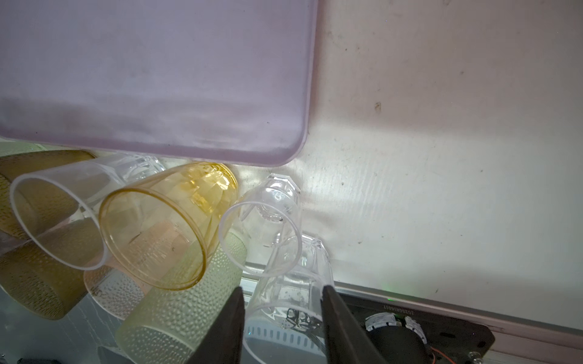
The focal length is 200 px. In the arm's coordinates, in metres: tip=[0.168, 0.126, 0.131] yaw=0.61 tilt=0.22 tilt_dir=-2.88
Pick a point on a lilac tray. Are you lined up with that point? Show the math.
Lilac tray: at (183, 79)
Spot straight below the gripper: (302, 187)
Gap right in the image: about -0.110 m
Gap up in the image: about 0.093 m
Image right, in the arm's axes = (cos(yaw), sin(yaw)) = (cos(0.61), sin(0.61)) = (0.820, 0.573)
Image up, in the arm's axes = (-sin(yaw), cos(yaw)) = (-0.573, 0.820)
Move = gap right * image right + gap up * image up = -0.110 * (0.820, 0.573) + 0.093 * (-0.573, 0.820) = (-0.143, 0.013) m
Goal = tip + move = (0.168, 0.126) + (-0.143, 0.013) = (0.025, 0.139) m
Length of the move = sqrt((-0.143)^2 + 0.013^2) = 0.144 m
Lined up (within 0.02 m)? 0.144 >= 0.02, so no
